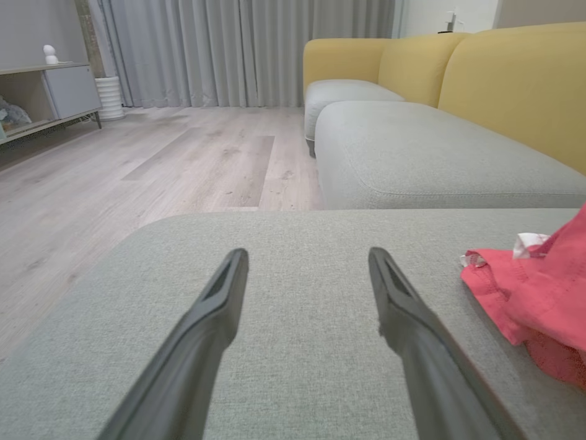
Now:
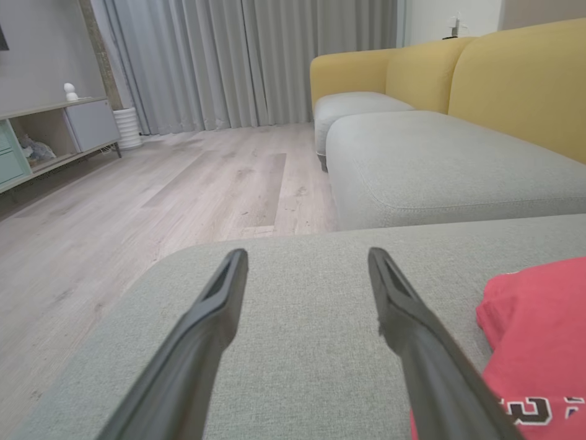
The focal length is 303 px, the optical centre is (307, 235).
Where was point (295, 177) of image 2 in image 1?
[282, 160]
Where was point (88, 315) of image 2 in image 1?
[61, 285]
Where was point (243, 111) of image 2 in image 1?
[232, 90]
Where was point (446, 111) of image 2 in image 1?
[436, 104]
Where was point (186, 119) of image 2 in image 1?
[172, 93]
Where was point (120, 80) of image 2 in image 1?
[104, 47]
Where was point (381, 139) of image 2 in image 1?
[371, 126]
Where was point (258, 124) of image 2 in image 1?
[247, 105]
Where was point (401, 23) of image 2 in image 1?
[398, 14]
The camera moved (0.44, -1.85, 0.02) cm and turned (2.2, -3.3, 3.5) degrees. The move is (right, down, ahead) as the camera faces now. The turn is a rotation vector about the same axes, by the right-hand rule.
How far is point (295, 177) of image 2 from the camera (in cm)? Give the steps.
In image 1: (282, 160)
Lens distortion: small
Corrected for the turn = (282, 160) rotated by (-2.2, 3.3, -3.5) degrees = (296, 174)
Disparity in y = 174 - 177 = -3 px, too small to triangulate
Depth ≈ 180.0 cm
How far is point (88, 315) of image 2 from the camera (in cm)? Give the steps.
In image 1: (61, 285)
Lens distortion: too large to triangulate
Depth ≈ 87.1 cm
